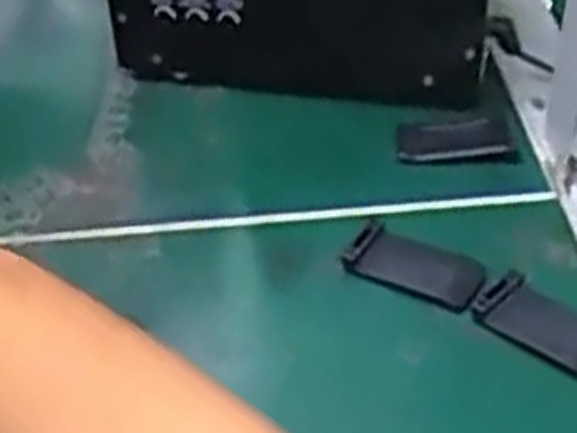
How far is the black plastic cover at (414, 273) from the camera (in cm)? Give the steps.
Edge pixels: (351, 242), (479, 291)
Actual size ≈ 5.7 cm
Size in the image = √((479 - 351)² + (291 - 242)²) = 137 px
Focal length ≈ 1160 px
Depth = focal length · actual size / size in the image = 1160 · 5.7 / 137 = 48.3 cm
